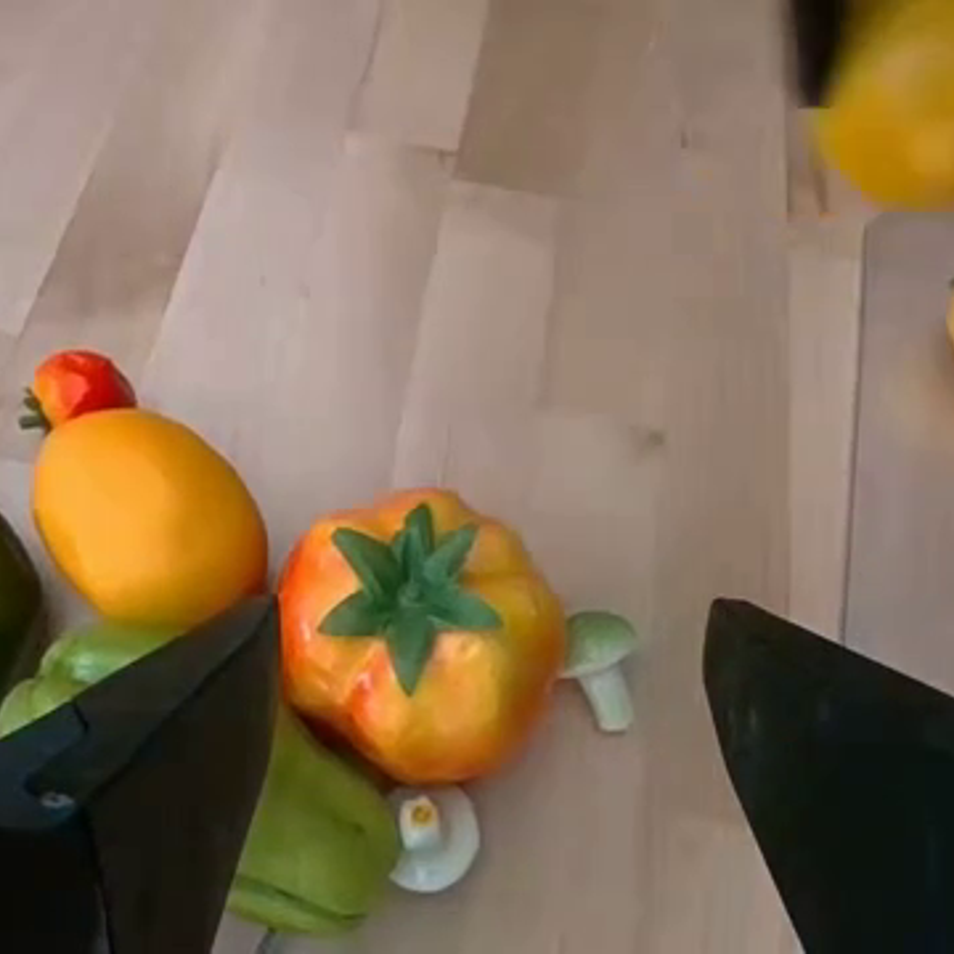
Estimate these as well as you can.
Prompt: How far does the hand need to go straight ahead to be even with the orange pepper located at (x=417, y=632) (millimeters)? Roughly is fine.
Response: 92 mm

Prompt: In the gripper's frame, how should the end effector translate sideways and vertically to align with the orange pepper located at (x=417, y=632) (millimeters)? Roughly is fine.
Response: Left 12 mm; down 52 mm

